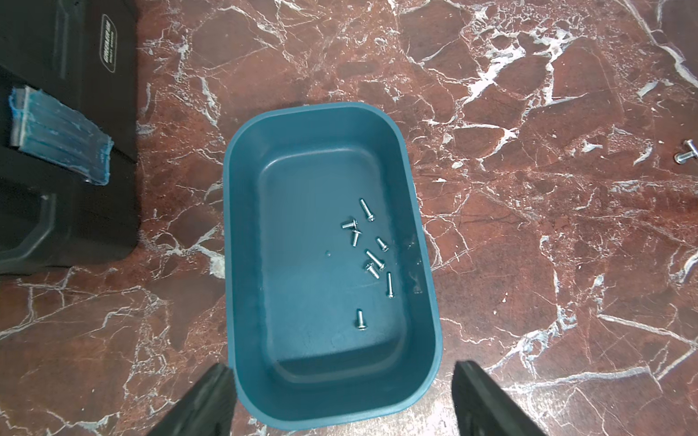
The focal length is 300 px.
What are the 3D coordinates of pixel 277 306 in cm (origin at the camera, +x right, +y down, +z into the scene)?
(-7.1, 8.1, 30.0)

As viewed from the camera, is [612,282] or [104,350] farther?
[612,282]

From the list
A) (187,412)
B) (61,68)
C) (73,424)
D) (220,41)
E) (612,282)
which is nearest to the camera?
(187,412)

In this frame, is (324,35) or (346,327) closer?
(346,327)

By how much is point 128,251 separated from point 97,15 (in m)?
0.224

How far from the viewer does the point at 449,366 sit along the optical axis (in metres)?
0.297

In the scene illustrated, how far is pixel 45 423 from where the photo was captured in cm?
27.6

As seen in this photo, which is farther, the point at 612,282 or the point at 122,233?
the point at 612,282

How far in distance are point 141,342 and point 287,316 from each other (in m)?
0.143

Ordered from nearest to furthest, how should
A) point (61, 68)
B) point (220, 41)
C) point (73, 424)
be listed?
1. point (61, 68)
2. point (73, 424)
3. point (220, 41)

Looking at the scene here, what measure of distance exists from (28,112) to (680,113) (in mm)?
636

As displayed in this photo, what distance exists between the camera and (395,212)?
30.9cm

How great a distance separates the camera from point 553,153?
34.7 centimetres

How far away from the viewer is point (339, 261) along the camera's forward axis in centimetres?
31.1

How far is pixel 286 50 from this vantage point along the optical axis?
36.7 centimetres

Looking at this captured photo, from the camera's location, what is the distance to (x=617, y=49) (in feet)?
1.246

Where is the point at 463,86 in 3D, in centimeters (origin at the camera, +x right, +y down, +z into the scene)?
(13.8, -15.0, 36.3)

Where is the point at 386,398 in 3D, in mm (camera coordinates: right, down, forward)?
(29, 129, 239)

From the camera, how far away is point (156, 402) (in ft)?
0.926

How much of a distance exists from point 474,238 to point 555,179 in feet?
0.384

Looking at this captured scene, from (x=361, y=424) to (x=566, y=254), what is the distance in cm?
26.2

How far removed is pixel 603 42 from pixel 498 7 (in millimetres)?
138

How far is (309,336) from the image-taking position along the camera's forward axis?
295 mm
